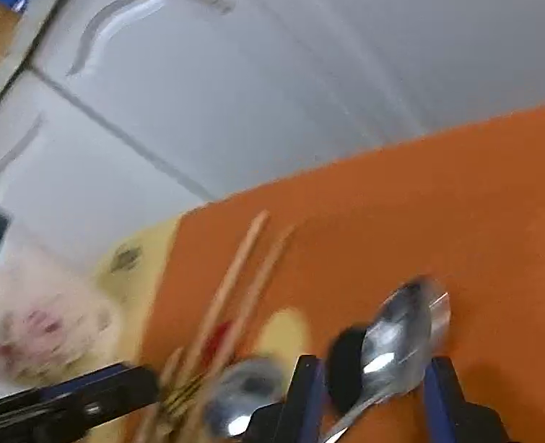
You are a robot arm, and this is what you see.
Range to pixel x=144, y=157, in centimetres?
Answer:
89.0 cm
Would pixel x=306, y=187 be farther from the viewpoint than pixel x=129, y=53?
Answer:
nope
What's the camera's distance to pixel x=386, y=227, in centimetres?
Answer:
18.1 cm
please estimate depth for pixel x=372, y=175
(Unit: centimetres)
Answer:
20.4 cm
Pixel x=306, y=187 and pixel x=129, y=53: distance, in centimetres?
Answer:
53.7 cm
Which of the two, pixel x=484, y=60 or pixel x=463, y=255, is further from the camera?
Answer:
pixel x=484, y=60
